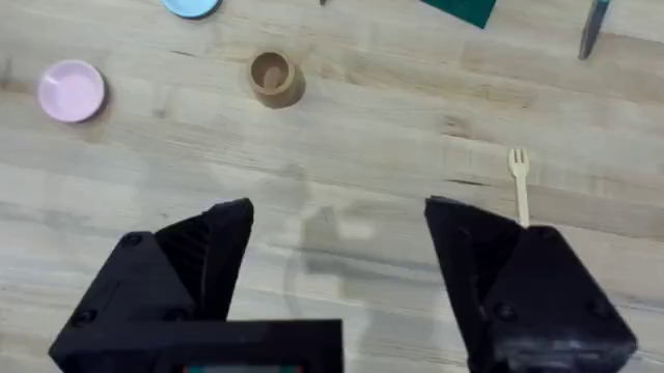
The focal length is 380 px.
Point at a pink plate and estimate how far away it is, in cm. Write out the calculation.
Location: (71, 90)
Edge pixels: (37, 91), (108, 91)
Span in pixels = 108 - 37 = 71 px
Actual span: about 8.5 cm
Distance = focal length * actual span / span in pixels = 380 * 8.5 / 71 = 45.5 cm
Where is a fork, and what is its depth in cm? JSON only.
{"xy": [519, 187], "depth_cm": 49.2}
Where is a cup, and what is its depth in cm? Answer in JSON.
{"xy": [272, 77], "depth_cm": 46.7}
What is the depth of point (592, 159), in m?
0.504
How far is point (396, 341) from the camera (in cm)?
47.3
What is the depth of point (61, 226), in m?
0.467
